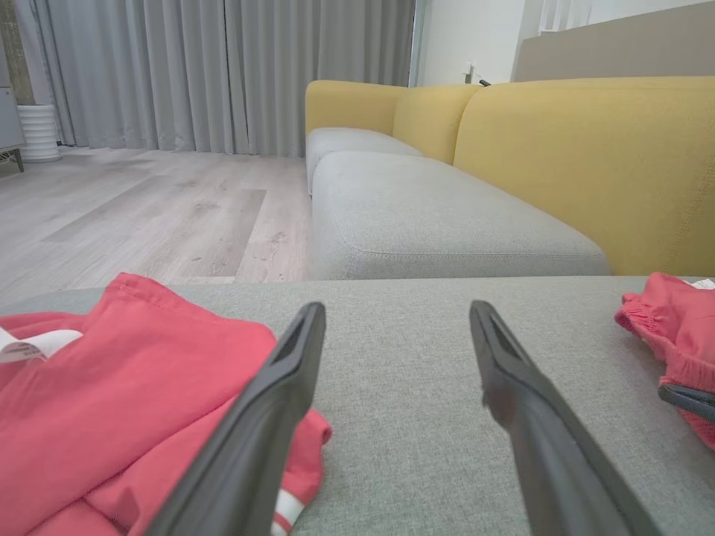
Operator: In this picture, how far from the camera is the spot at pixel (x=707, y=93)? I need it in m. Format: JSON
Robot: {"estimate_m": 0.57}
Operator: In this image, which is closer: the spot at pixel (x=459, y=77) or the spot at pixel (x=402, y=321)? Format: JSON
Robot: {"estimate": "spot at pixel (x=402, y=321)"}
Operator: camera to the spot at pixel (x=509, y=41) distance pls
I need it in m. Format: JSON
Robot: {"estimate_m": 1.67}
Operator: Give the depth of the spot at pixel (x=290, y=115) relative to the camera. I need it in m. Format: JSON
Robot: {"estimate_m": 3.34}
